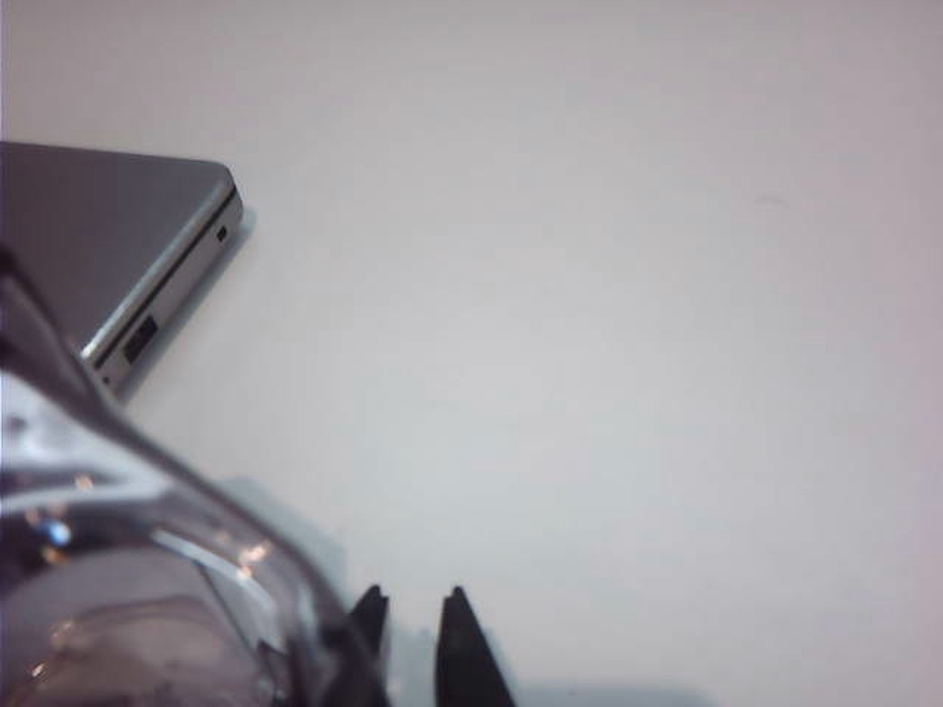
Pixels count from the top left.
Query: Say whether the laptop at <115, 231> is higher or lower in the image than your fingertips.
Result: The laptop at <115, 231> is higher in the image.
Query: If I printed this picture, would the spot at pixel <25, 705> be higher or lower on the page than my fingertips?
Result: The spot at pixel <25, 705> is lower in the picture.
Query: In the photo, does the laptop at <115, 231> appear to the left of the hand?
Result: Yes.
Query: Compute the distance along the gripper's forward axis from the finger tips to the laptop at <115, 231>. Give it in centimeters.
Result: Close to 12 centimeters.
